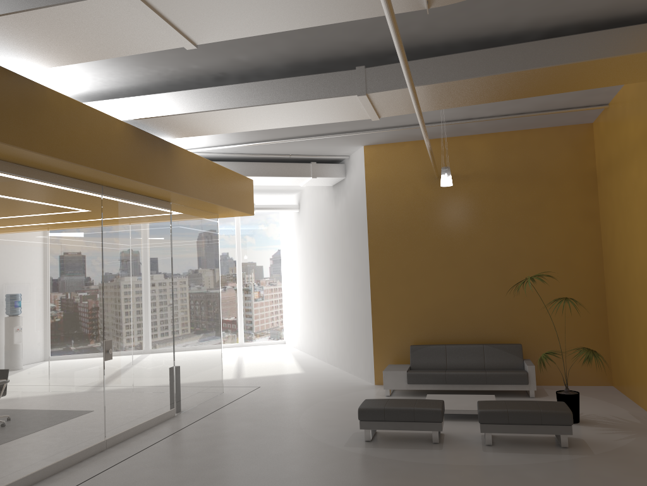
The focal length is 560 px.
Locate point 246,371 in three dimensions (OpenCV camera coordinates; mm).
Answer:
(-1744, 2897, 12625)

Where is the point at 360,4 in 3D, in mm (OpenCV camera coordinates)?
(291, -1877, 4409)

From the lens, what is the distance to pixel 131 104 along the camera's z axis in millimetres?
6982

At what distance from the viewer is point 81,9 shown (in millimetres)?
4318

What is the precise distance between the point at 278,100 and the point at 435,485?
4.41m

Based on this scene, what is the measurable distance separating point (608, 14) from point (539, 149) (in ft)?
14.6

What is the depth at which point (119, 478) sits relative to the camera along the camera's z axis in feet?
19.1

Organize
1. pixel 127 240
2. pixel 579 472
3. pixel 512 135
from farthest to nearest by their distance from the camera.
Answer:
1. pixel 512 135
2. pixel 127 240
3. pixel 579 472

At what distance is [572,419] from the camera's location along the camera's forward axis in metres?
6.16

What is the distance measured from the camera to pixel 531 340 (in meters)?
9.78

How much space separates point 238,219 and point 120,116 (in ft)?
36.2

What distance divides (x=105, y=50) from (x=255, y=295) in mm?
13382

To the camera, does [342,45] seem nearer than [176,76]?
Yes

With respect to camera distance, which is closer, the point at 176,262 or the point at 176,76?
the point at 176,76

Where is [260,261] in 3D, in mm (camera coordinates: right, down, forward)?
(-2036, 604, 18142)

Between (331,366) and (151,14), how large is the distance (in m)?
9.77

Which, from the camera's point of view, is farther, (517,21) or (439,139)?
(439,139)

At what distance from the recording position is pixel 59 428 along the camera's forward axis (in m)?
6.16

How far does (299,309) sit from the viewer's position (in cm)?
1609

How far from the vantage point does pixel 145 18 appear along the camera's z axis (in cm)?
450

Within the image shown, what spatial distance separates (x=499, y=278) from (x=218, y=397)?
5382mm

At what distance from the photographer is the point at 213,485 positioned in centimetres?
551

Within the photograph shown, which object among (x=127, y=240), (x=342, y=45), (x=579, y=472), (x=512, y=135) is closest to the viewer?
(x=579, y=472)
